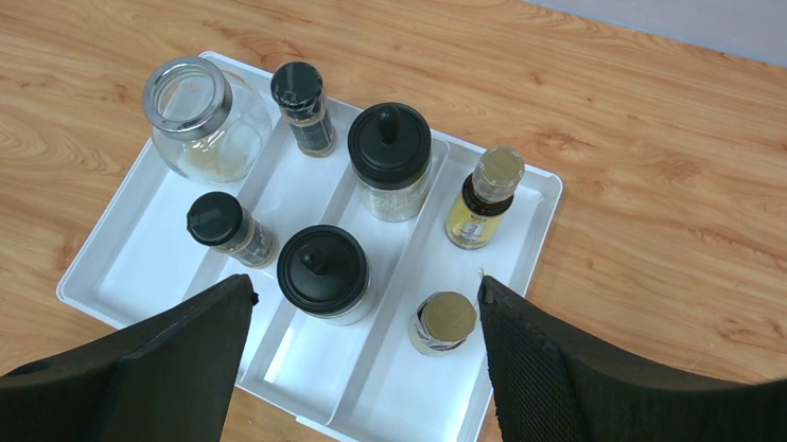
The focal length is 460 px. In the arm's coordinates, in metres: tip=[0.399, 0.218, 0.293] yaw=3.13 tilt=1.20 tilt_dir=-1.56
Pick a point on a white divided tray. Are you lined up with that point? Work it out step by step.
White divided tray: at (397, 401)
Where the gripper would land if lowered straight down: (388, 346)
Gap right in the picture: about 0.008 m
Gap up in the picture: about -0.046 m
Picture right, in the arm's axes = (cos(yaw), sin(yaw)) = (cos(3.13), sin(3.13)) = (-1.000, 0.012)
Picture up, in the arm's axes = (-sin(yaw), cos(yaw)) = (-0.012, -1.000)
Move = gap right * picture right + gap up * picture up = 0.008 * (-1.000, 0.012) + (-0.046) * (-0.012, -1.000) = (-0.007, 0.046) m
Goal = tip + move = (0.399, 0.218) + (-0.007, 0.046) = (0.392, 0.264) m
Distance to move = sqrt((-0.007)^2 + 0.046^2) = 0.047 m
Lined up (within 0.02 m)? 0.047 >= 0.02, so no
